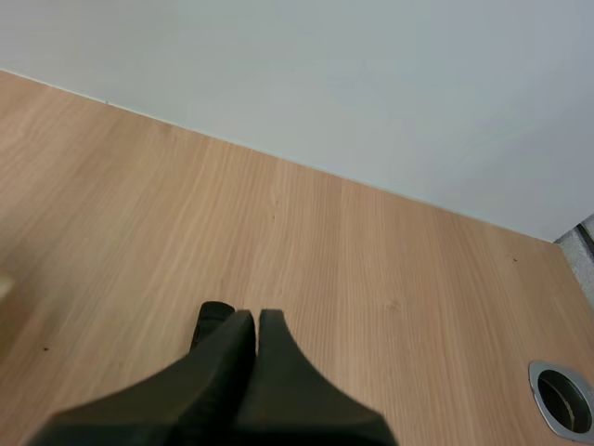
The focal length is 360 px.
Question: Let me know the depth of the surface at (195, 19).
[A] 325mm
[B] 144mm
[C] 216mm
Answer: [A] 325mm

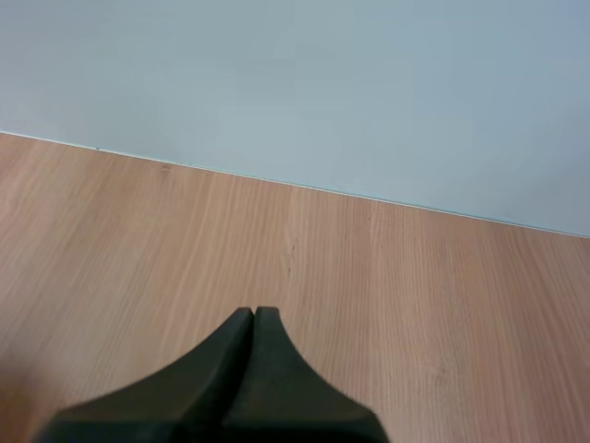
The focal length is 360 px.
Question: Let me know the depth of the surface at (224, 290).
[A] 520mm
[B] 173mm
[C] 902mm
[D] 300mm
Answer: [D] 300mm

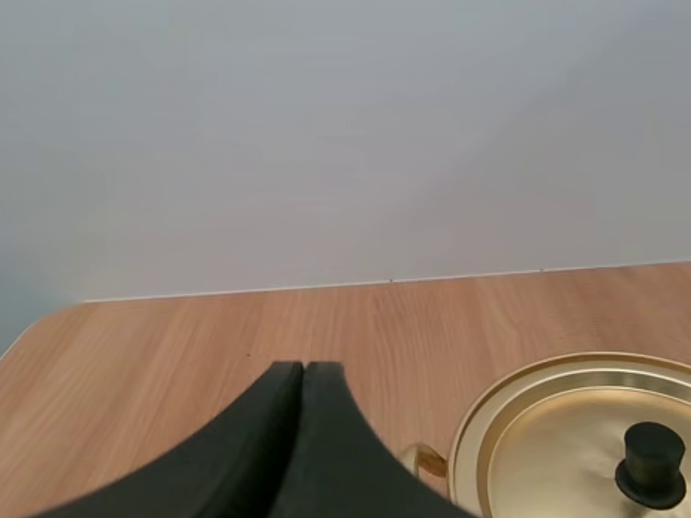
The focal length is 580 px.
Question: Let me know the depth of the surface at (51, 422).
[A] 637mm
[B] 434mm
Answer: [B] 434mm

